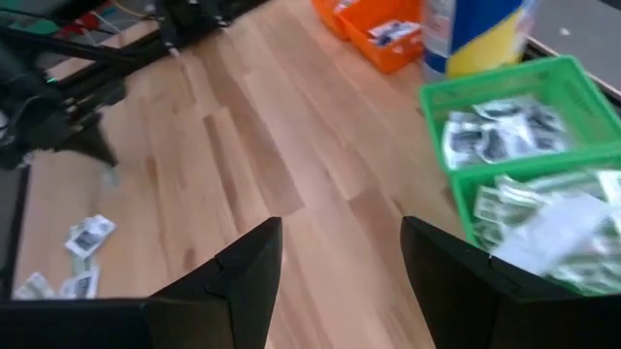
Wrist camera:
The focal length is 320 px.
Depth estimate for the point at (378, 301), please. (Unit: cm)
Close to 29.7 centimetres.
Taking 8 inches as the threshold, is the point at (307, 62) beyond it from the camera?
Yes.
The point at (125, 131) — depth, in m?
Estimated at 0.529 metres.
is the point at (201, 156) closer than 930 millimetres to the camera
Yes.
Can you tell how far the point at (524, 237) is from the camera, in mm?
It's roughly 248 millimetres from the lens.
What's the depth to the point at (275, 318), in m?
I'd say 0.314 metres.
